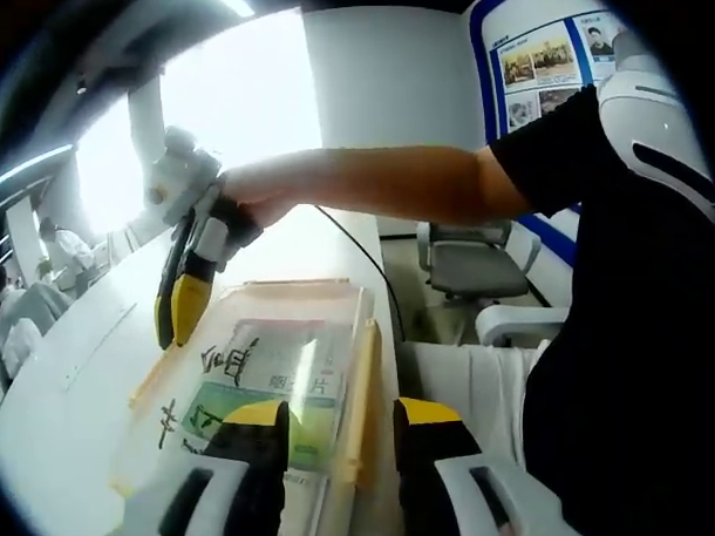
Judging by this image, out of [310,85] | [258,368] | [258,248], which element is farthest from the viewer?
[310,85]

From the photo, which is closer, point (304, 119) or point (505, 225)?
point (505, 225)

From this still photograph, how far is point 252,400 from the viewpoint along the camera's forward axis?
121 mm

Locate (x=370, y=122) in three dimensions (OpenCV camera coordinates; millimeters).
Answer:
(132, -1303, 1941)

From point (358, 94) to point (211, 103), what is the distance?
150.8 cm

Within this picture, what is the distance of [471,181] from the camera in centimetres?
23.2

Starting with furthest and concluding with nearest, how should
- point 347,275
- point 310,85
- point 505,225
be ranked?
1. point 310,85
2. point 505,225
3. point 347,275

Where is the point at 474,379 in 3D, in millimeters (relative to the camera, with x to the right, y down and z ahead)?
(177, 163, 315)

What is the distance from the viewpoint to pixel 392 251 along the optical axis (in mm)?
2242

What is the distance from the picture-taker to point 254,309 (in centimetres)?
20.4

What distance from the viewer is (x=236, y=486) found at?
4.0cm

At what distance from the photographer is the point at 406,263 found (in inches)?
79.36

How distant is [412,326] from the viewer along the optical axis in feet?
4.448

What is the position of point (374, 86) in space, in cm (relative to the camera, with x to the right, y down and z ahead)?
(16.9, -162.5, 176.8)

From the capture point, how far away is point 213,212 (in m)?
0.171

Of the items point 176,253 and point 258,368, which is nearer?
point 258,368

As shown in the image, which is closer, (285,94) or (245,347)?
(245,347)

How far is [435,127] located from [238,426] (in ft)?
7.890

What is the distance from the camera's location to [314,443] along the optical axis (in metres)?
0.114

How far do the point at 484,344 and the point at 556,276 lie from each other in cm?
134.8

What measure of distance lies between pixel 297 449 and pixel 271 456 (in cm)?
6.9

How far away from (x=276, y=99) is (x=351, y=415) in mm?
2538

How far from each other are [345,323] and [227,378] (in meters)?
0.094
